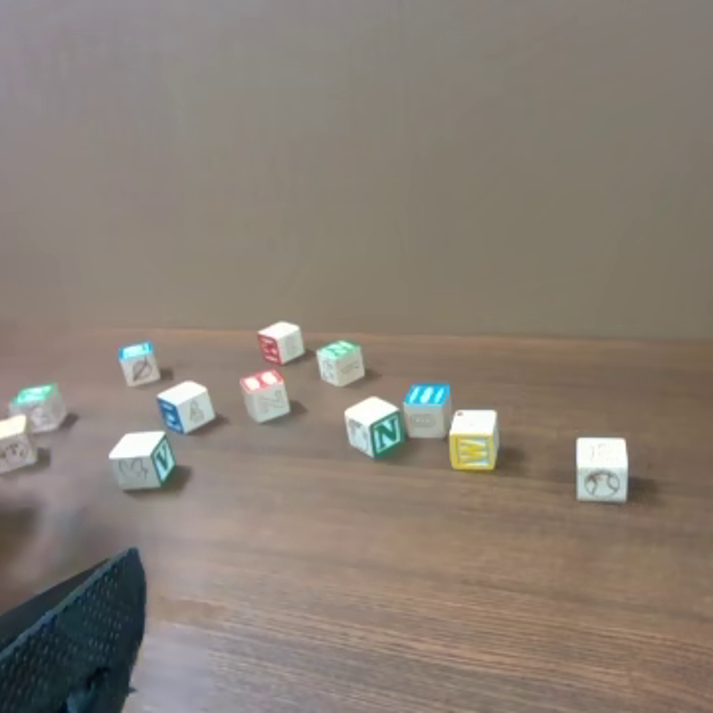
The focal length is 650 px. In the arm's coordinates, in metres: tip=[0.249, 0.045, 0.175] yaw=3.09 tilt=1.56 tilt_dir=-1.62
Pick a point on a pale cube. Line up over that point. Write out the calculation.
Pale cube: at (601, 452)
Spot straight below the gripper: below the picture
Error right in the picture ≈ 0.077 m
Error up in the picture ≈ 0.265 m
Picture right, in the arm's axes = (cos(yaw), sin(yaw)) = (cos(3.09), sin(3.09)) = (-0.999, 0.052)
Picture up, in the arm's axes = (-sin(yaw), cos(yaw)) = (-0.052, -0.999)
Move = error right * picture right + error up * picture up = 0.077 * (-0.999, 0.052) + 0.265 * (-0.052, -0.999) = (-0.091, -0.261) m
New position = tip + move = (0.249, 0.045) + (-0.091, -0.261) = (0.158, -0.216) m
Length of the move = sqrt((-0.091)^2 + (-0.261)^2) = 0.276 m
Lined up before moving (within 0.02 m)? 0.276 >= 0.02, so no
